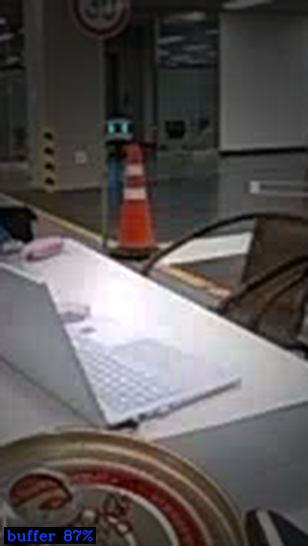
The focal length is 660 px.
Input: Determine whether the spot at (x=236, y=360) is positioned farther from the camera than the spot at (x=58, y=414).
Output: Yes
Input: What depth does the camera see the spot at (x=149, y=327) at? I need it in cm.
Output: Looks like 125.3 cm.
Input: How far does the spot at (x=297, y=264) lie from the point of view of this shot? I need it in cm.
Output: The spot at (x=297, y=264) sits about 191.3 cm away.
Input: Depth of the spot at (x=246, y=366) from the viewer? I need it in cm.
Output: 106.7 cm or so.
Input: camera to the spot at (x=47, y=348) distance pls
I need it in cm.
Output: Roughly 88.1 cm.
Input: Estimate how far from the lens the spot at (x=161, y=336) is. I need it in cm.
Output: Somewhere near 120.9 cm.
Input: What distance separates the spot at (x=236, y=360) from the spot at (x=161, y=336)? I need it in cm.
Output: About 16.9 cm, straight-line.
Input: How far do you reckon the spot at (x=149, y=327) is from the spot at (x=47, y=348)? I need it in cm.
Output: Looks like 39.6 cm.
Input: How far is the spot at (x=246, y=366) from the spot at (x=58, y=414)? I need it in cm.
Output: That's roughly 31.8 cm.
